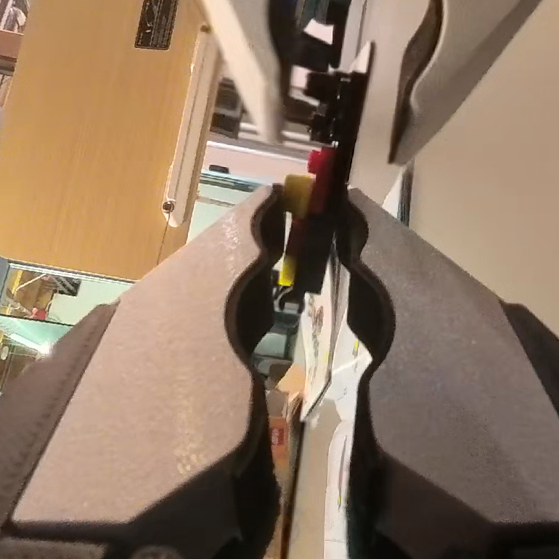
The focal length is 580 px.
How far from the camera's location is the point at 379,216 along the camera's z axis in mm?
117

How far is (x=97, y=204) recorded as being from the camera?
2.064ft

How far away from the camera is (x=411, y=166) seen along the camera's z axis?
1.092 feet

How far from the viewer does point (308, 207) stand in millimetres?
126

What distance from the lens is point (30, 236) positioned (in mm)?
642

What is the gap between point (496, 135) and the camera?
0.215 m

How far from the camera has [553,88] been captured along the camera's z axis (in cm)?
17.7

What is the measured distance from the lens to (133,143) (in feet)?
2.056

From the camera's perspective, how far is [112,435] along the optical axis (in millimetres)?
76
